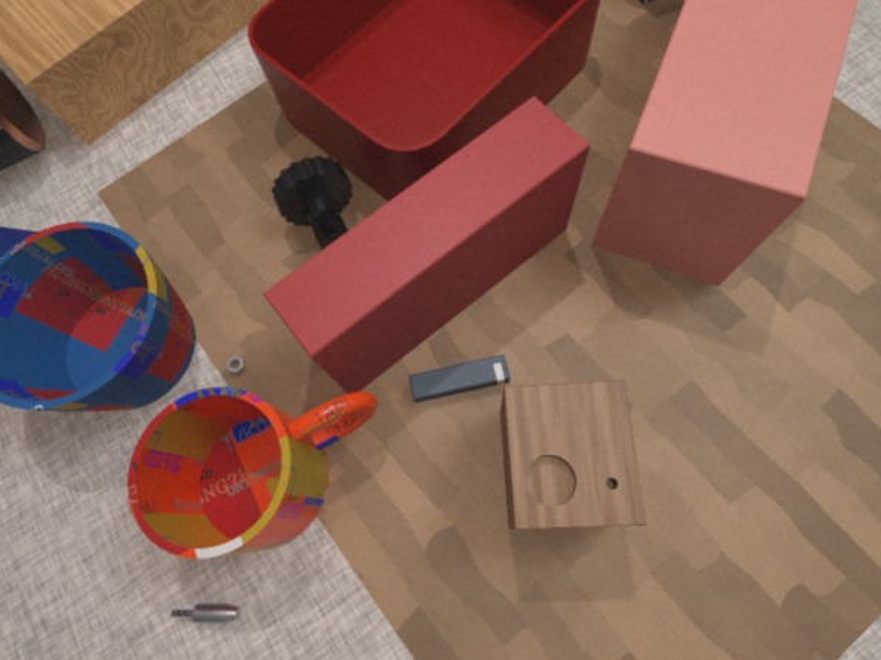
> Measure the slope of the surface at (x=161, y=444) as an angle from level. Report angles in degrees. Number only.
90
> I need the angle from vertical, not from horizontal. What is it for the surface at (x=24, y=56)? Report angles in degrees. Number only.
90
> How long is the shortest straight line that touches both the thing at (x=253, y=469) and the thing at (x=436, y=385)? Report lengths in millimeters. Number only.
25
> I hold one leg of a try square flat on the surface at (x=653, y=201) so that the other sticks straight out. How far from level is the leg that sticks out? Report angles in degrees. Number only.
0
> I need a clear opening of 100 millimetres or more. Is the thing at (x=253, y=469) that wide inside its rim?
no
